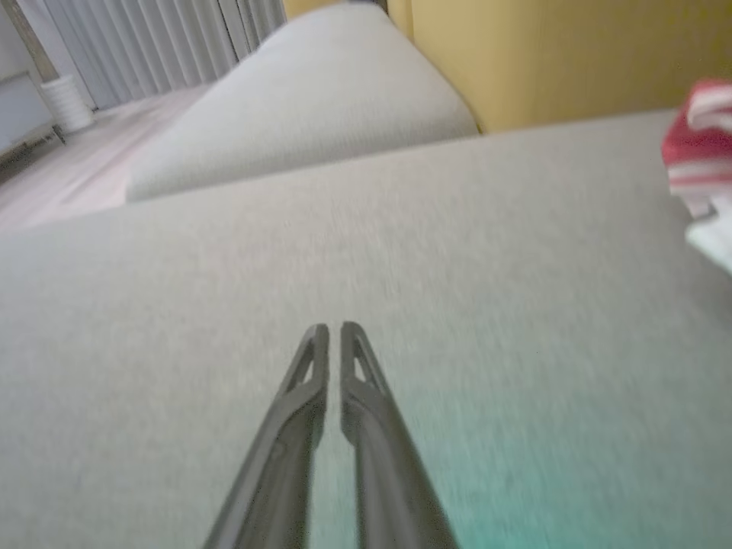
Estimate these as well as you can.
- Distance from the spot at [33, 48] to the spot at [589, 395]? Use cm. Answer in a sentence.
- I get 378.8 centimetres.
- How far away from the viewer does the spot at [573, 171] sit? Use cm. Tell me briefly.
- Close to 26.0 centimetres.
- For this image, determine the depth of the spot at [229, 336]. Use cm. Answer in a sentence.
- Its depth is about 18.0 centimetres.
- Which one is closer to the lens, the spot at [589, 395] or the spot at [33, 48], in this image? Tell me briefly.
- the spot at [589, 395]
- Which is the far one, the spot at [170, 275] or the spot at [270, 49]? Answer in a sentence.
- The spot at [270, 49] is the farther one.
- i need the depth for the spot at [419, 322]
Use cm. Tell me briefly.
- 17.0 centimetres, roughly.
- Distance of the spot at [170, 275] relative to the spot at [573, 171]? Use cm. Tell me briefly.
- About 26.9 centimetres.
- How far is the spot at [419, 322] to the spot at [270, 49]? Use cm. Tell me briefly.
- Best guess: 135.1 centimetres.
